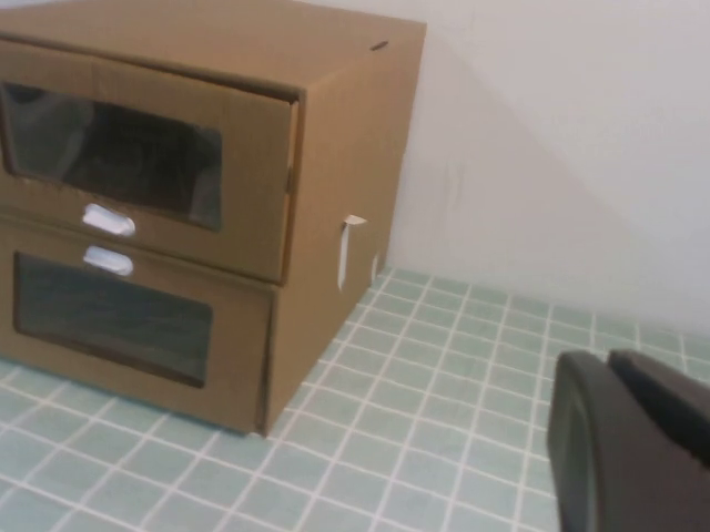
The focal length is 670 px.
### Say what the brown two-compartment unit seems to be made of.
Cardboard

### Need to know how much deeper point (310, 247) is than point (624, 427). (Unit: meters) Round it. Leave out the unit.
0.42

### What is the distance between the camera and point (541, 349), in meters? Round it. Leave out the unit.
0.70

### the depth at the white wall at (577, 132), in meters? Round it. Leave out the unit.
0.68

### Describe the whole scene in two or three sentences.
A brown two-compartment box with dark window-like panels and pale handles stands on the left, on a surface with a pale green and white grid pattern. A plain white wall rises behind it. Part of a dark gripper shows at the lower right edge.

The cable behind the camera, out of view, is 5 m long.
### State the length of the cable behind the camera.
5 m

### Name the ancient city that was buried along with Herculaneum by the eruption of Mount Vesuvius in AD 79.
Pompeii

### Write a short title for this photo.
Brown Two-Door Unit by a Wall

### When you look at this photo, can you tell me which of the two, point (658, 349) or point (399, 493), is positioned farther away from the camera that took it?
point (658, 349)

